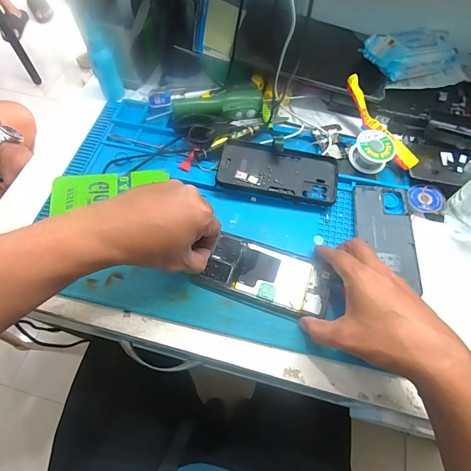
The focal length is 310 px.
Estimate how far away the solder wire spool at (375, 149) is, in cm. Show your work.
Edge pixels: (385, 133), (359, 171)
Physical span parallel to the image plane ≈ 6.6 cm
Apparent span = √((385 − 359)² + (171 − 133)²) = 46 px
Depth = focal length × physical span ÷ apparent span = 310 × 6.6 ÷ 46 = 44.5 cm
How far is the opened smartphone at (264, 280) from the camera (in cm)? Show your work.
Edge pixels: (208, 259), (328, 296)
Physical span parallel to the image plane ≈ 15.0 cm
Apparent span = √((328 − 208)² + (296 − 259)²) = 126 px
Depth = focal length × physical span ÷ apparent span = 310 × 15.0 ÷ 126 = 36.9 cm
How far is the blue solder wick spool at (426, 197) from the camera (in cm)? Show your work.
Edge pixels: (407, 199), (445, 199)
Physical span parallel to the image plane ≈ 5.1 cm
Apparent span = 445 − 407 = 38 px
Depth = focal length × physical span ÷ apparent span = 310 × 5.1 ÷ 38 = 41.6 cm
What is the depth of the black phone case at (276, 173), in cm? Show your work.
Edge pixels: (219, 161), (337, 184)
Physical span parallel to the image plane ≈ 16.6 cm
Apparent span = √((337 − 219)² + (184 − 161)²) = 120 px
Depth = focal length × physical span ÷ apparent span = 310 × 16.6 ÷ 120 = 42.9 cm
